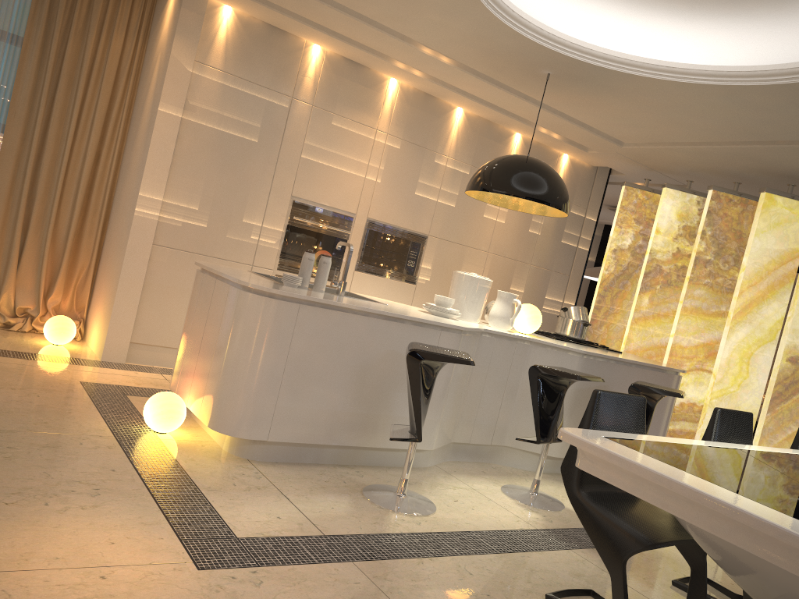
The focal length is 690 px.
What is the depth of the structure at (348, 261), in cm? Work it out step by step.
Endpoints: (348, 242), (337, 293)
True size ≈ 30.6 cm
Apparent size = √((348 - 337)² + (293 - 242)²) = 52 px
Distance from the camera = focal length × true size / apparent size = 690 × 30.6 / 52 = 406.0 cm
